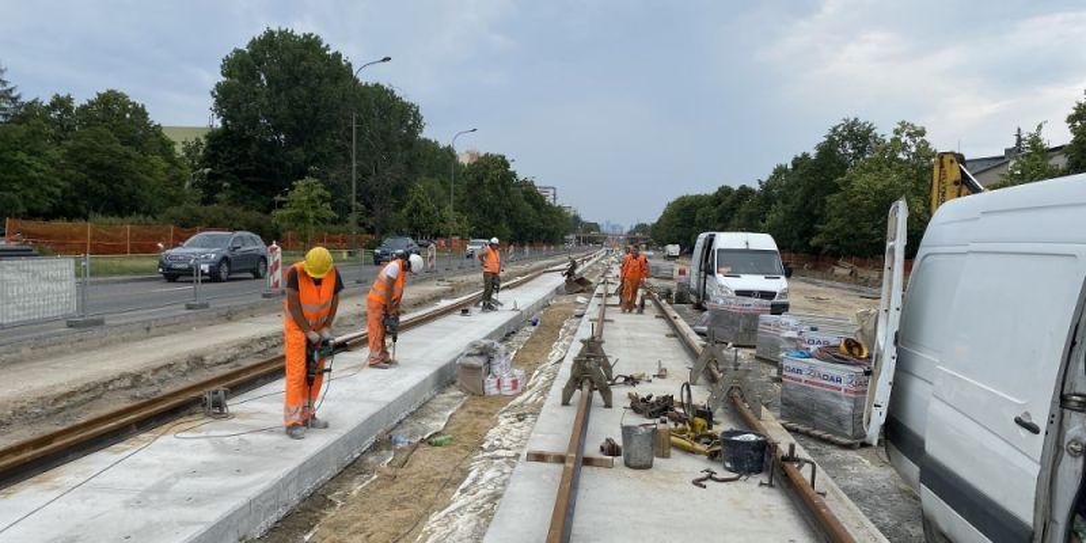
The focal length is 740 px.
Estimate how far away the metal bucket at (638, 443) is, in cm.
624.2
